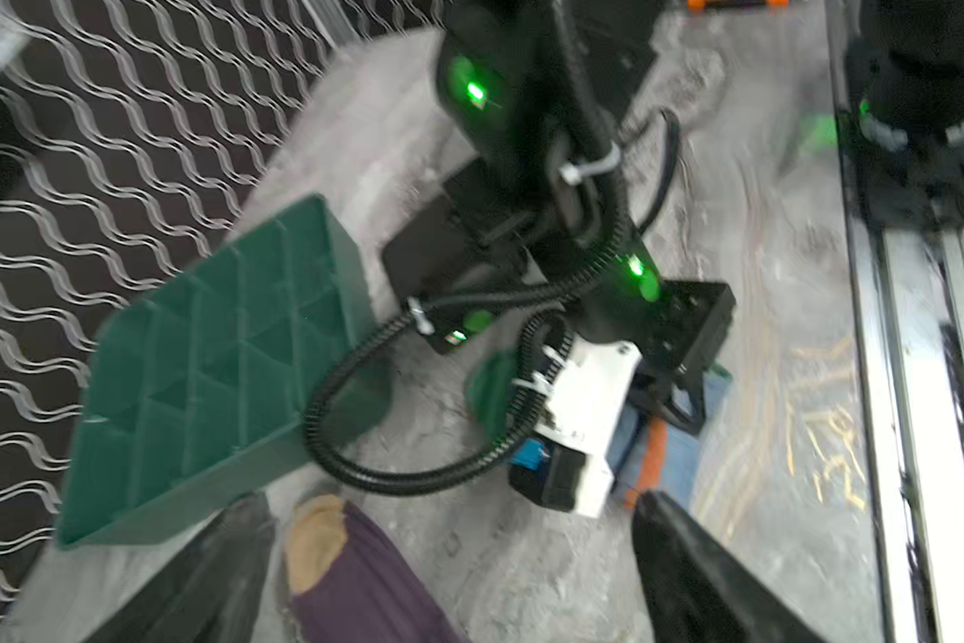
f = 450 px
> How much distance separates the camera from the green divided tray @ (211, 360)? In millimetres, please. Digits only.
452
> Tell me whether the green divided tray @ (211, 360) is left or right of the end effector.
left
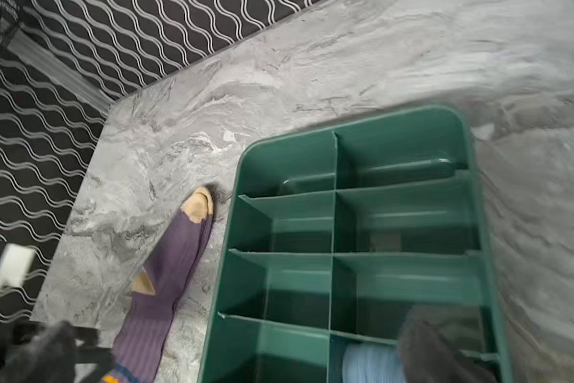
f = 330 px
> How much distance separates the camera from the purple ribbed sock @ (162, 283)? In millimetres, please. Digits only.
500
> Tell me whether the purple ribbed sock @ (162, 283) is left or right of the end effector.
left
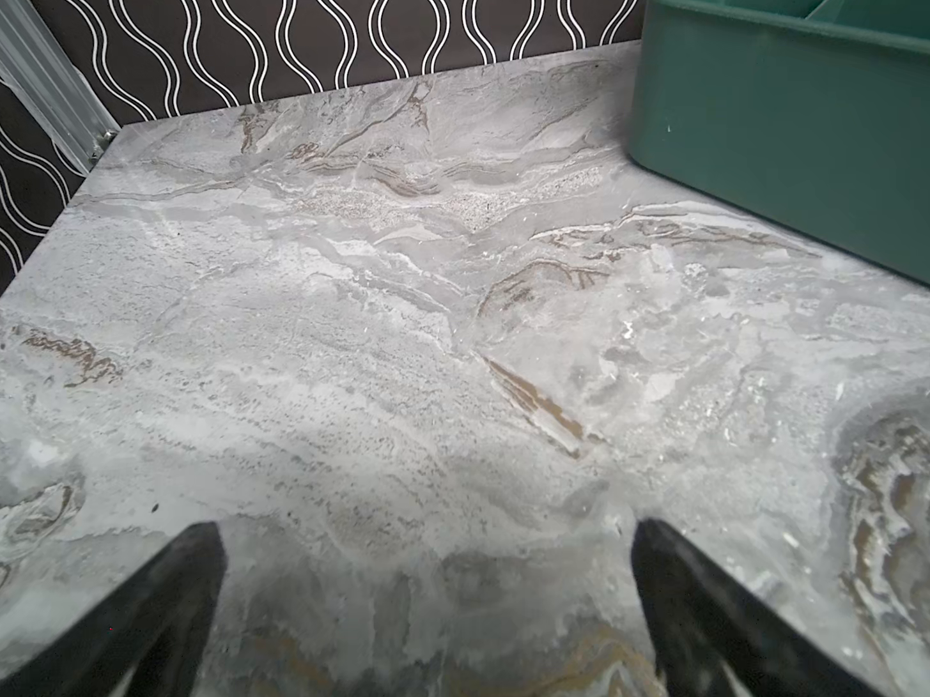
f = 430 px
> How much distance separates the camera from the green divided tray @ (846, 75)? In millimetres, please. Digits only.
156
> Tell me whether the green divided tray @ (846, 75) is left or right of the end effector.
right
